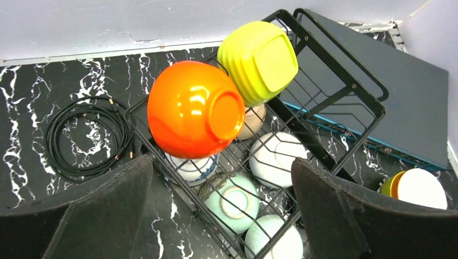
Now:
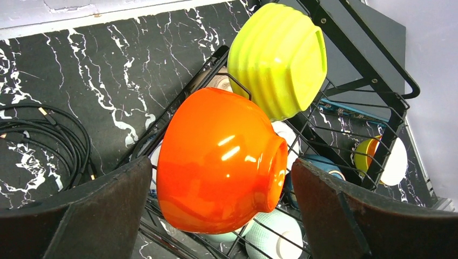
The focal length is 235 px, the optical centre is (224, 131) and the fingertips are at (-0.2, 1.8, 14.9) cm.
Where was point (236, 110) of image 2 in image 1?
[199, 69]
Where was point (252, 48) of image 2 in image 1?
[230, 45]
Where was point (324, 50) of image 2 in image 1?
[293, 51]
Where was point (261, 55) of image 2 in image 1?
[235, 49]
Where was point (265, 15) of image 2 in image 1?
[245, 27]
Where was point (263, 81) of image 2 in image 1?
[238, 66]
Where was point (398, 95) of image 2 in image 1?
[376, 99]
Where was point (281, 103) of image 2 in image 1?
[253, 84]
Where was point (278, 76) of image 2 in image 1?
[247, 62]
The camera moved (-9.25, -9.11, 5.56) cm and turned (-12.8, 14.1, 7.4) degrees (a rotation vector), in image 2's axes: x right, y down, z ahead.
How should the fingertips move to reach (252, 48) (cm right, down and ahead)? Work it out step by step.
In image 1: (230, 45)
Lens distortion: small
Without the rotation = (230, 45) rotated by (12.8, -14.1, -7.4) degrees = (152, -21)
Shift in x = 152 - 252 = -100 px
Pixels from centre = 152 - 224 = -72 px
Depth = (focal length × move right - pixels from centre × move ahead) / shift = (235 × (-9.25) - (-72) × 5.56) / (-100) = (-2173.75 - (-400.32)) / (-100) = -1773.43 / (-100) = 17.7 cm
Right of the camera = (x - centre x) × depth / focal length = (252 - 224) × 17.7 / 235 = 2.1 cm
Down from the camera = (y - centre y) × depth / focal length = (48 - 131) × 17.7 / 235 = -6.3 cm
Offset = (right, down, depth) - fingertips = (2.1, -6.3, 17.7) - (-0.2, 1.8, 14.9) = (2.3, -8.1, 2.8) cm
Would closing now pinch that exact spot? no
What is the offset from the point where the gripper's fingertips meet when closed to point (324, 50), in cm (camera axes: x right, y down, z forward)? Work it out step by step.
In image 1: (293, 51)
Lens distortion: small
Without the rotation = (293, 51) rotated by (12.8, -14.1, -7.4) degrees = (222, -15)
Shift in x = 222 - 324 = -102 px
Pixels from centre = 222 - 224 = -2 px
Depth = (focal length × move right - pixels from centre × move ahead) / shift = (235 × (-9.25) - (-2) × 5.56) / (-102) = (-2173.75 - (-11.12)) / (-102) = -2162.63 / (-102) = 21.2 cm
Right of the camera = (x - centre x) × depth / focal length = (324 - 224) × 21.2 / 235 = 9.0 cm
Down from the camera = (y - centre y) × depth / focal length = (50 - 131) × 21.2 / 235 = -7.3 cm
Offset = (right, down, depth) - fingertips = (9.0, -7.3, 21.2) - (-0.2, 1.8, 14.9) = (9.2, -9.1, 6.3) cm
Would closing now pinch that exact spot? no
